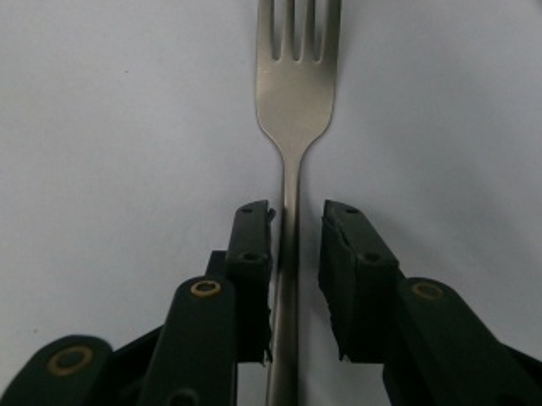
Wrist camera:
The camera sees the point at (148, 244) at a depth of 11 cm.
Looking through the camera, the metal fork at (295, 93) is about 11 cm away.
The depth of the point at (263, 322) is 7 cm.
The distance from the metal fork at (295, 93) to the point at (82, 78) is 7 cm.
